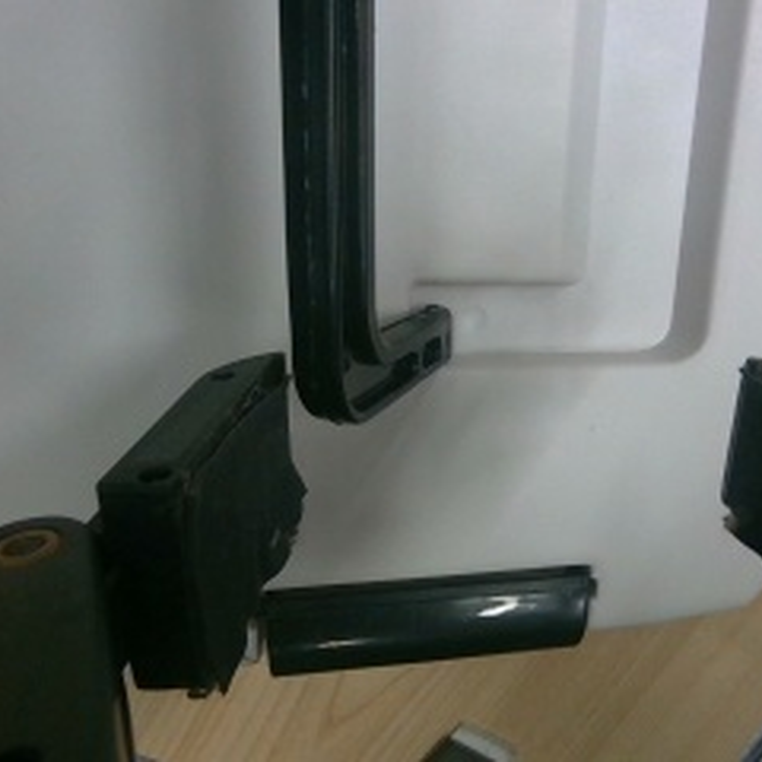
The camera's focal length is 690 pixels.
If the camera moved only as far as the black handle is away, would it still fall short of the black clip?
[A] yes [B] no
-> [A] yes
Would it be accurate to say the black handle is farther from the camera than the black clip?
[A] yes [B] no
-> [B] no
